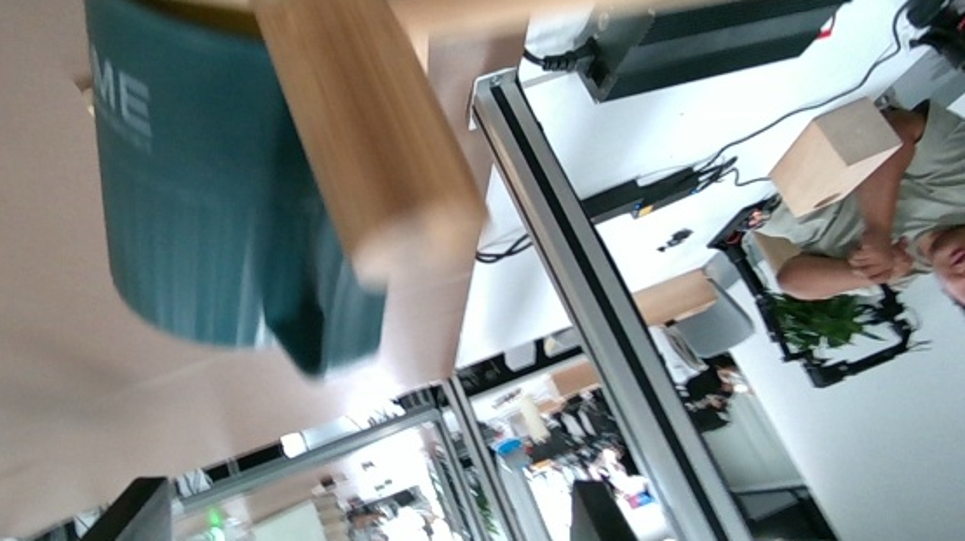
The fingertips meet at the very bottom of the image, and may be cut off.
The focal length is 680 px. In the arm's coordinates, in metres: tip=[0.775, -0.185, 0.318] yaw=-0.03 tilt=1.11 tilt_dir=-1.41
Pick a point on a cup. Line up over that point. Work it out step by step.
Cup: pixel (188, 213)
Going straight down, the gripper lands at: (318, 373)
Offset right in the picture ≈ -0.015 m
Offset up in the picture ≈ 0.034 m
Picture right, in the arm's axes = (cos(yaw), sin(yaw)) = (cos(-0.03), sin(-0.03)) = (1.000, -0.030)
Picture up, in the arm's axes = (-sin(yaw), cos(yaw)) = (0.030, 1.000)
Move = offset right × picture right + offset up × picture up = -0.015 × (1.000, -0.030) + 0.034 × (0.030, 1.000) = (-0.014, 0.034) m
Goal = tip + move = (0.775, -0.185) + (-0.014, 0.034) = (0.761, -0.151) m
Distance to move = √((-0.014)² + 0.034²) = 0.037 m
Lined up already (within 0.02 m)? 0.037 ≥ 0.02, so no
